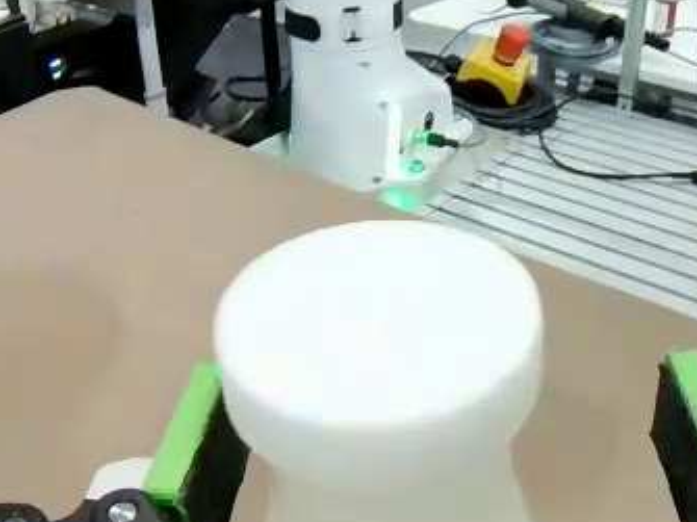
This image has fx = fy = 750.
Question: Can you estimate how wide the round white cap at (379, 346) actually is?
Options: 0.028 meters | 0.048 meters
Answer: 0.048 meters

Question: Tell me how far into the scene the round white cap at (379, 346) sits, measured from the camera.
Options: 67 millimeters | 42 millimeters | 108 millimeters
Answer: 108 millimeters

